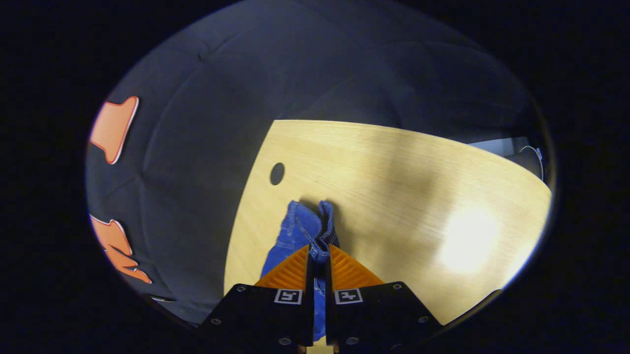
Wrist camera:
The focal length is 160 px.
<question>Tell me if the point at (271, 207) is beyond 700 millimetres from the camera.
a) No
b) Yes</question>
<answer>a) No</answer>
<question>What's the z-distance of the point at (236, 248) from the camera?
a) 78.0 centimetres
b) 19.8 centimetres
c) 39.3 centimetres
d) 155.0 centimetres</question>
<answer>c) 39.3 centimetres</answer>
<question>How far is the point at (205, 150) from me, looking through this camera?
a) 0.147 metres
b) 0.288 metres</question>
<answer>b) 0.288 metres</answer>
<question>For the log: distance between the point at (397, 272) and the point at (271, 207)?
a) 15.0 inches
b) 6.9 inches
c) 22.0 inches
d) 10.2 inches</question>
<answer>d) 10.2 inches</answer>
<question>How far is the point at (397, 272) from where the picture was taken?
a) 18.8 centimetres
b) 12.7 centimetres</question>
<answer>b) 12.7 centimetres</answer>
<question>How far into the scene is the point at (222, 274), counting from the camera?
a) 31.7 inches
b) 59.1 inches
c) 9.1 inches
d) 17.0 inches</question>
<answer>d) 17.0 inches</answer>
